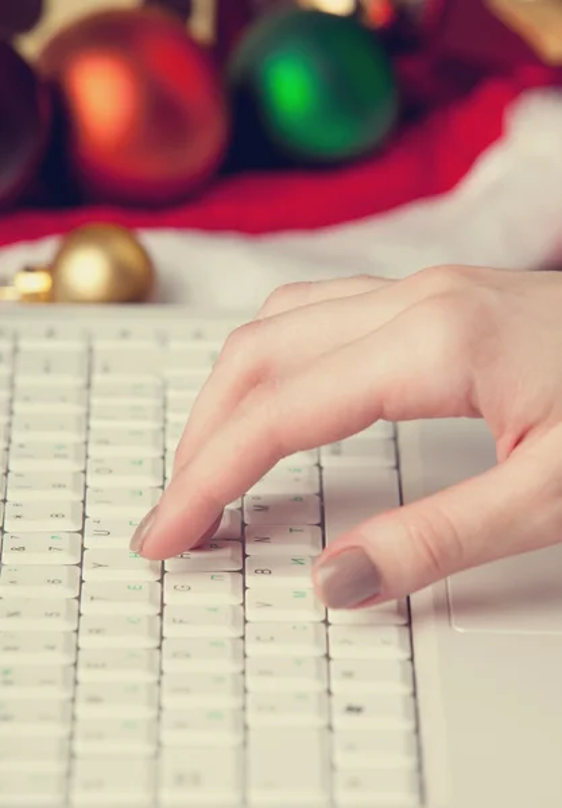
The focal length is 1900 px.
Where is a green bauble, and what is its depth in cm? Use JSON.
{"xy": [313, 86], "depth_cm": 60.2}
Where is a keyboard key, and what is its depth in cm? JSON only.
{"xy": [376, 788], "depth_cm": 38.2}
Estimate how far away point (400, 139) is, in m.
0.634
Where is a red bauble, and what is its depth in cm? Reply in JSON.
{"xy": [138, 107], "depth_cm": 57.3}
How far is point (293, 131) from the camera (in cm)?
60.8
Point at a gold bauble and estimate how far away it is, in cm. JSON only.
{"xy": [101, 267], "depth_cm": 51.0}
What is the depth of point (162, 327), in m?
0.485
